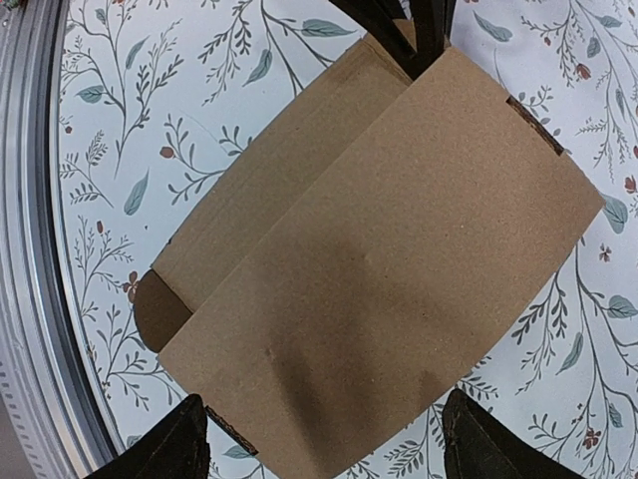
1. At what distance from the camera does the box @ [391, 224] appear?
Close to 11.8 cm.
2. Where does the box sit, left or right, with respect to the gripper?
From what I can see, right.
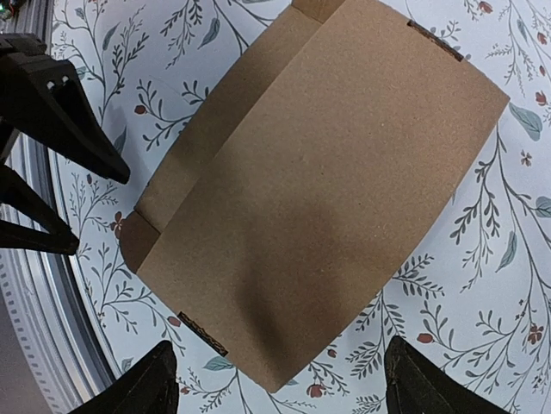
3. At what distance from the camera does the box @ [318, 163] appear?
Close to 11.7 cm.
4. Where does the box sit, left or right, with respect to the gripper?
From what I can see, right.
